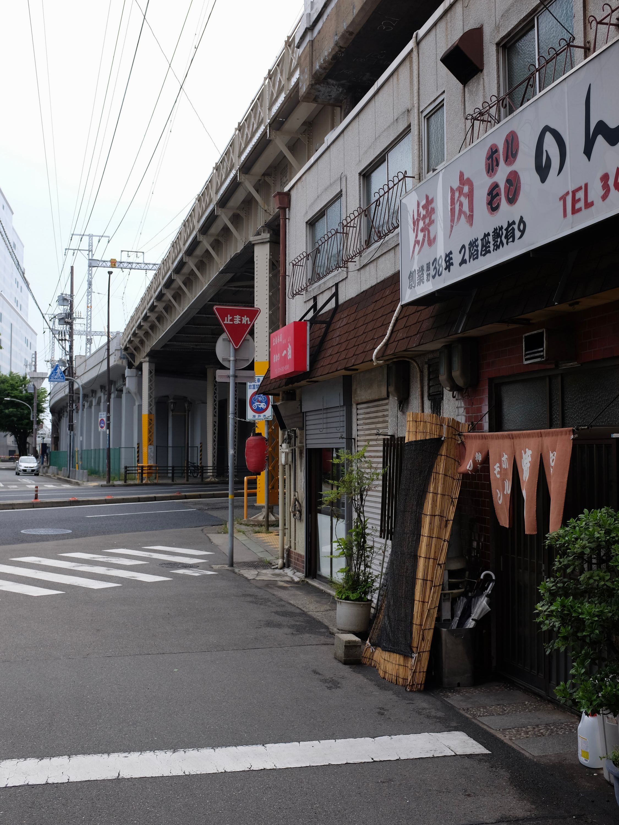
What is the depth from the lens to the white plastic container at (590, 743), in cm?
452.0
